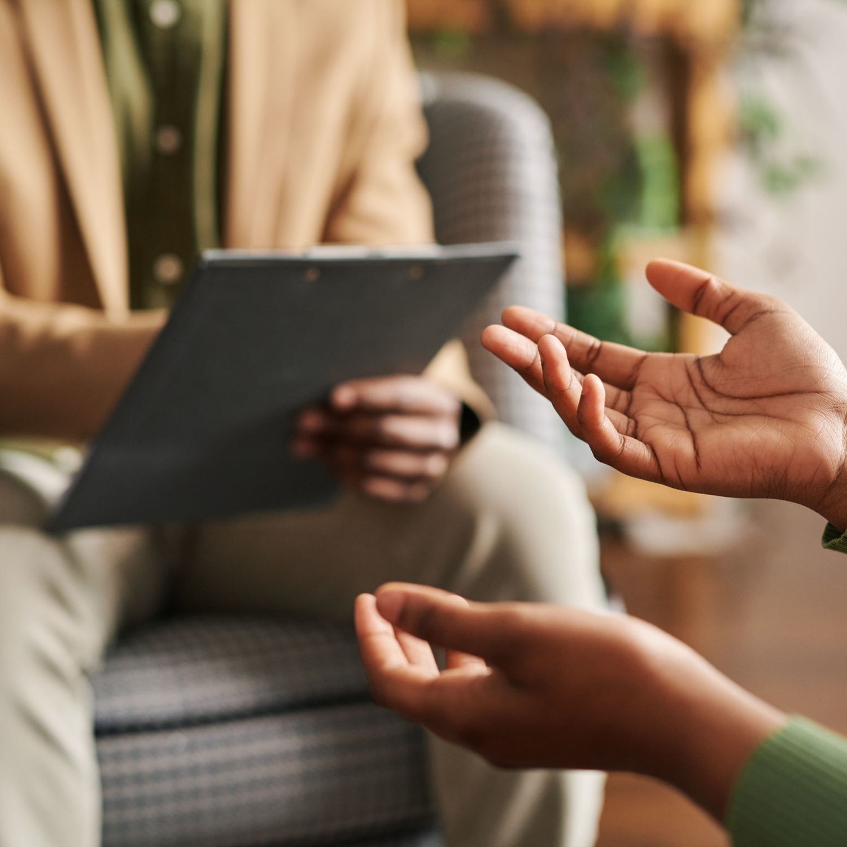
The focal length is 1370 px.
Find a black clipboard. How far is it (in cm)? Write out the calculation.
Position in the image: (267, 375)
Edges: (47, 528), (508, 243)
Span in the image = sqrt((508 - 47)^2 + (528 - 243)^2) = 542 px
Actual span: about 34.0 cm
Depth = focal length * actual span / span in the image = 1370 * 34.0 / 542 = 85.9 cm
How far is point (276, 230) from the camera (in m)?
1.17
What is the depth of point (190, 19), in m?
1.12
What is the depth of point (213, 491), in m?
0.98
